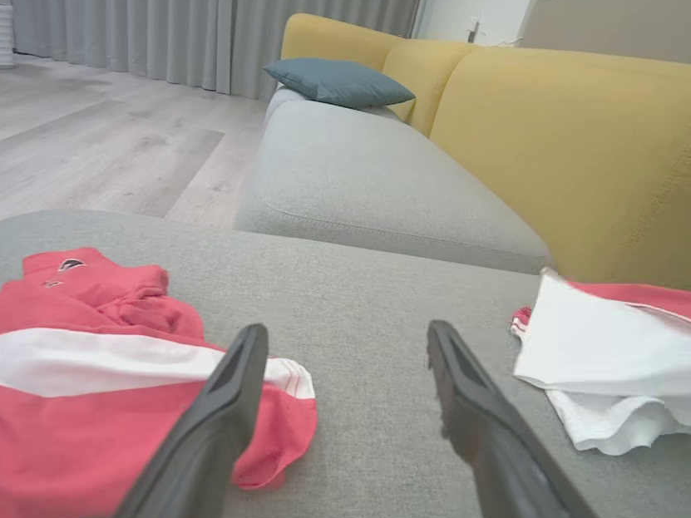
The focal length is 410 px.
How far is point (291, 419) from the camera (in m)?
0.20
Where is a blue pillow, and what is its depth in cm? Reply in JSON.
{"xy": [337, 80], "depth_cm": 156.0}
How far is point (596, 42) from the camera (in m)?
1.20
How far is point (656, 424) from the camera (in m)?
0.25
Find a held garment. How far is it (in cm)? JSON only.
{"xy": [645, 357], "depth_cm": 27.1}
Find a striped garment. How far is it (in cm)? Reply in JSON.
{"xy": [13, 397], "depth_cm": 16.0}
